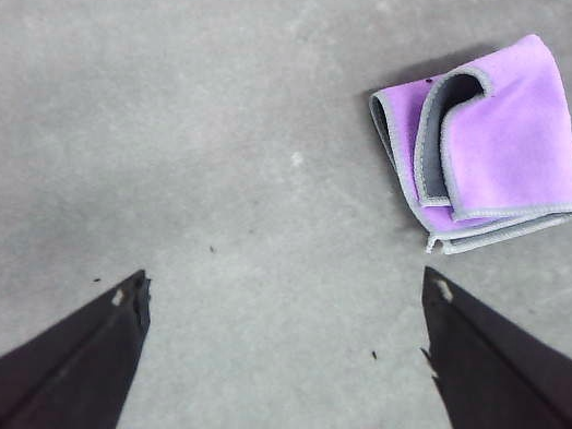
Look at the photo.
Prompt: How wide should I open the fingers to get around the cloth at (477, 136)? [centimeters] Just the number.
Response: 12.8

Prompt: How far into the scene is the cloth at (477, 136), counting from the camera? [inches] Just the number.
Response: 13.8

